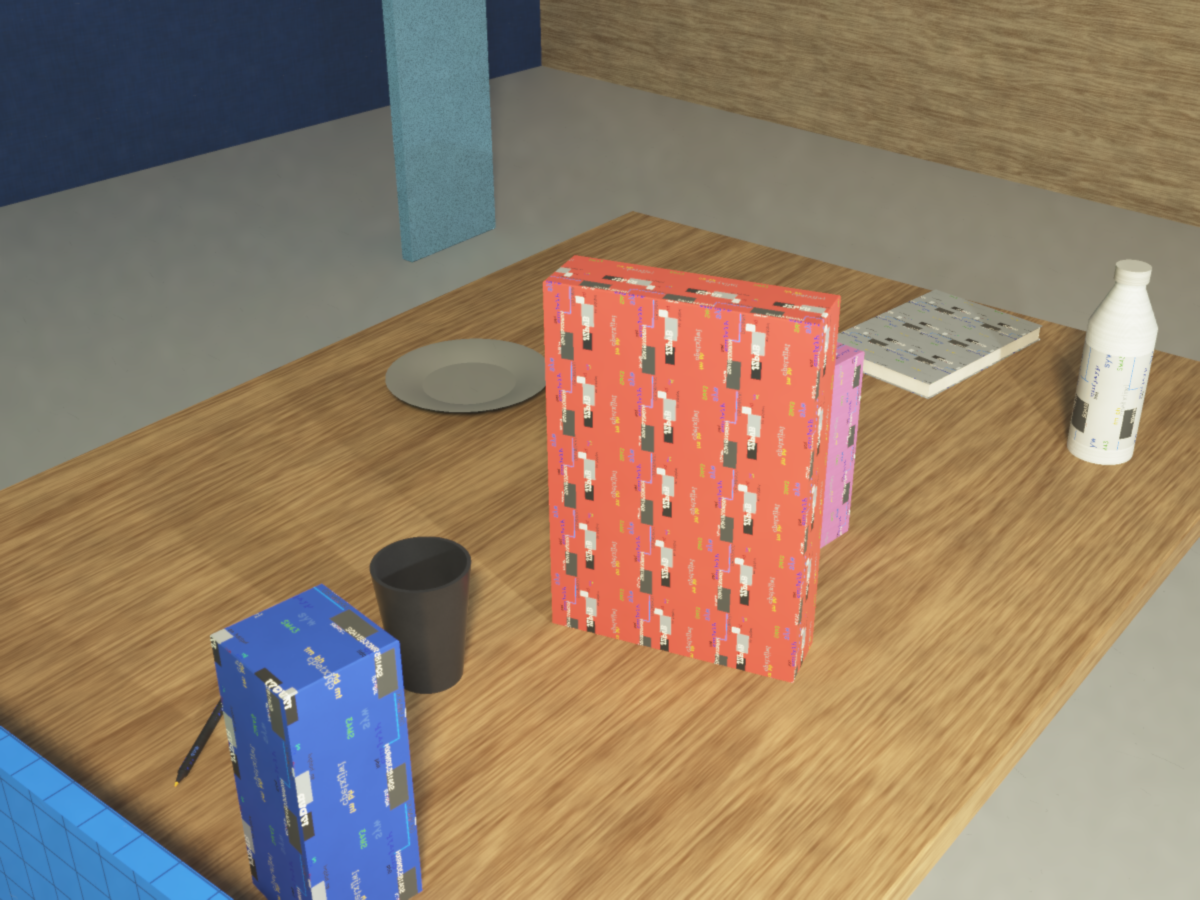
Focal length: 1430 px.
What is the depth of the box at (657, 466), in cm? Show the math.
True span ≈ 20.0 cm
Edges: (548, 457), (825, 480)
Span in the image = √((825 - 548)² + (480 - 457)²) = 278 px
Depth = focal length × true span / span in the image = 1430 × 20.0 / 278 = 102.9 cm
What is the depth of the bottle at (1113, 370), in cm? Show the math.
True span ≈ 19.1 cm
Edges: (1096, 463), (1135, 260)
Span in the image = √((1135 - 1096)² + (463 - 260)²) = 207 px
Depth = focal length × true span / span in the image = 1430 × 19.1 / 207 = 131.9 cm
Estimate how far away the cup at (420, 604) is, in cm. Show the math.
True span ≈ 11.4 cm
Edges: (420, 536), (420, 693)
Span in the image = 693 - 536 = 157 px
Depth = focal length × true span / span in the image = 1430 × 11.4 / 157 = 103.8 cm
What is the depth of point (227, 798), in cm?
94.5
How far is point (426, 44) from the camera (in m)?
3.408
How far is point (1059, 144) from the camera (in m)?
3.977
